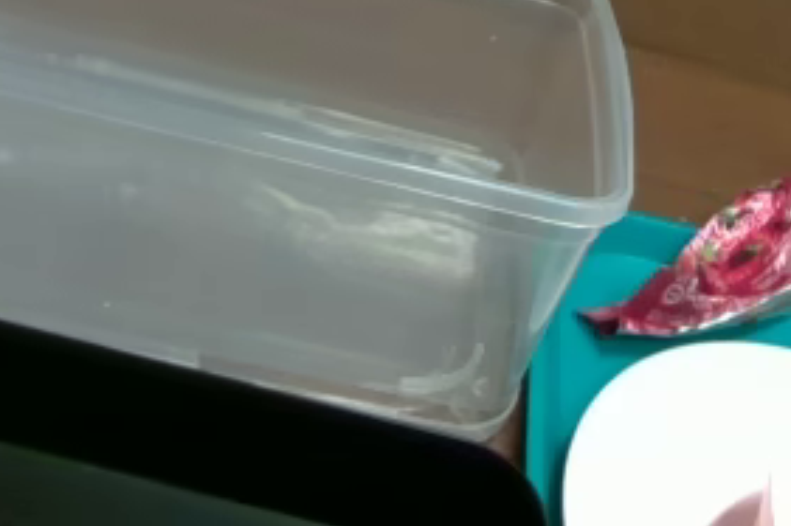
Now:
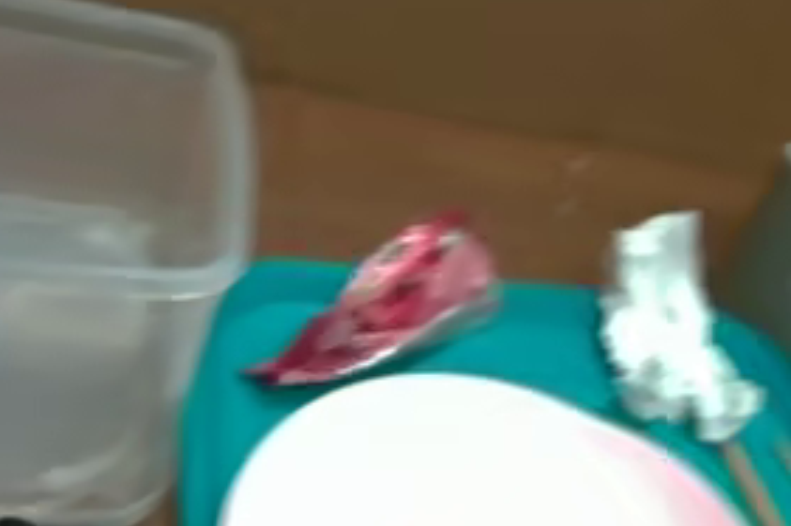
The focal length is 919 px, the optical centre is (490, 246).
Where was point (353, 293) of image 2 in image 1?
[694, 253]
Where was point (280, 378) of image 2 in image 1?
[620, 327]
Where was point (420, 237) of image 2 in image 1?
[765, 205]
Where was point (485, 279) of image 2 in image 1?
out of view
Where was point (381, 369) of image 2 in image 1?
[718, 334]
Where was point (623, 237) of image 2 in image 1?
out of view
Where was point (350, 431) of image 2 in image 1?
[689, 389]
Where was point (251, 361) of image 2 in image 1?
[592, 305]
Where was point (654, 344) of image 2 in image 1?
out of view
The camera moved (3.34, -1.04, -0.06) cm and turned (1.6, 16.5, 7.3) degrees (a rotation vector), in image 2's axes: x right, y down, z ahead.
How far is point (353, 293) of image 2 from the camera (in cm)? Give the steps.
Match in image 1: (694, 253)
Lens distortion: small
Without the rotation = (694, 253) rotated by (-1.6, -16.5, -7.3) degrees = (428, 270)
Parallax in x = 428 − 353 = 75 px
Pixels from centre = 428 − 490 = -62 px
Depth = (focal length × move right − pixels from centre × move ahead) ÷ parallax = (919 × 3.34 − (-62) × (-0.06)) ÷ 75 = (3069.46 − 3.72) ÷ 75 = 3065.74 ÷ 75 = 40.9 cm
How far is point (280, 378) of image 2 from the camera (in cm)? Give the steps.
Match in image 1: (620, 327)
Lens distortion: small
Without the rotation = (620, 327) rotated by (-1.6, -16.5, -7.3) degrees = (365, 353)
Parallax in x = 365 − 280 = 85 px
Pixels from centre = 365 − 490 = -125 px
Depth = (focal length × move right − pixels from centre × move ahead) ÷ parallax = (919 × 3.34 − (-125) × (-0.06)) ÷ 85 = (3069.46 − 7.5) ÷ 85 = 3061.96 ÷ 85 = 36.0 cm
